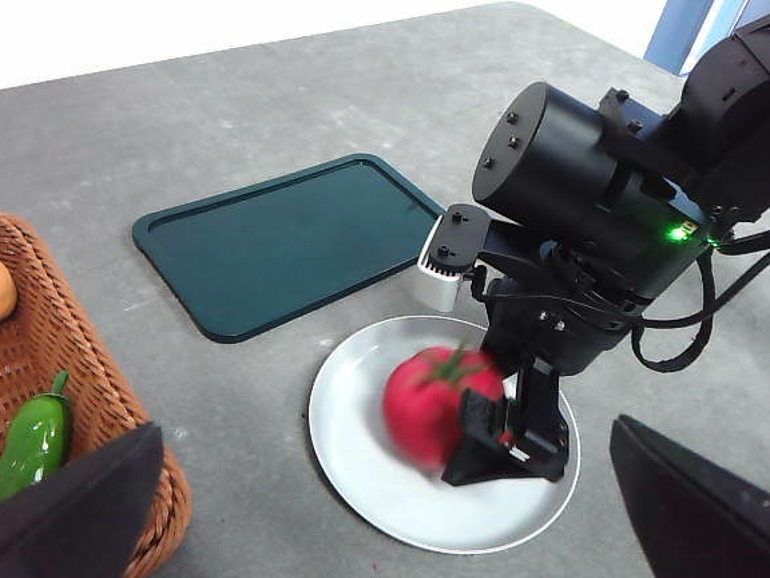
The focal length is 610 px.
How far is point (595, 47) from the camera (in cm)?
103.2
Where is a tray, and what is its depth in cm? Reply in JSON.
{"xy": [255, 256], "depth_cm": 53.0}
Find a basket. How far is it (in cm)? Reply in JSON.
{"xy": [3, 368], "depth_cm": 40.5}
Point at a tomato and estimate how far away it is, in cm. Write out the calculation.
Pixel: (425, 386)
Edge pixels: (396, 445), (475, 351)
Apparent size = √((475 − 396)² + (445 − 351)²) = 123 px
Actual size ≈ 8.1 cm
Distance = focal length × actual size / apparent size = 610 × 8.1 / 123 = 40.2 cm
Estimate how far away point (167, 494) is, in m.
0.304
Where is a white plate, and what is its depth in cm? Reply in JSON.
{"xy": [481, 517], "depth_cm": 38.7}
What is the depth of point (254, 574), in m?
0.347
